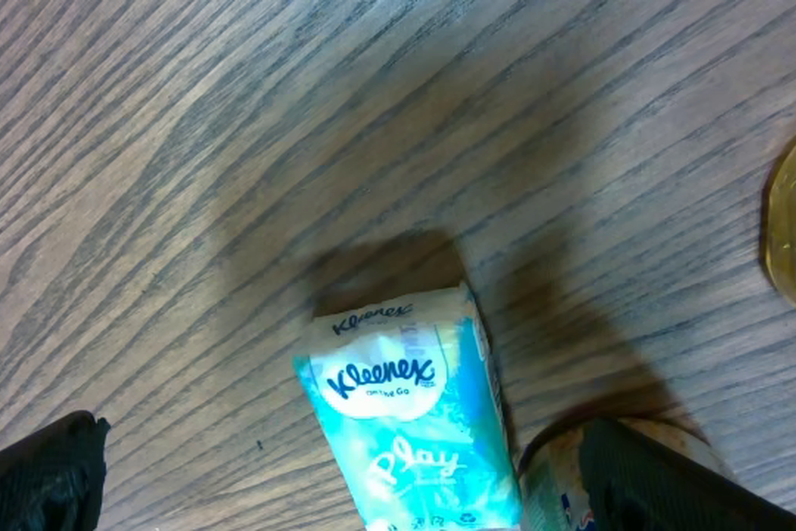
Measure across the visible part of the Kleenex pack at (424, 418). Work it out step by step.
Actual size ≈ 4.9 cm
Endpoints: (329, 442), (497, 401)
Size in the image = √((497 - 329)² + (442 - 401)²) = 173 px
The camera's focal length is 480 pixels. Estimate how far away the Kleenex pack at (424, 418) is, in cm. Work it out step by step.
Distance = focal length × actual size / size in the image = 480 × 4.9 / 173 = 13.6 cm
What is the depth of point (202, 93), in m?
0.136
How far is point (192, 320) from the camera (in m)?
0.166
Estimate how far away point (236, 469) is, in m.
0.191
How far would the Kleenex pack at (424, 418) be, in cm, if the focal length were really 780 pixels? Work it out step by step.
Distance = focal length × actual size / size in the image = 780 × 4.9 / 173 = 22.1 cm
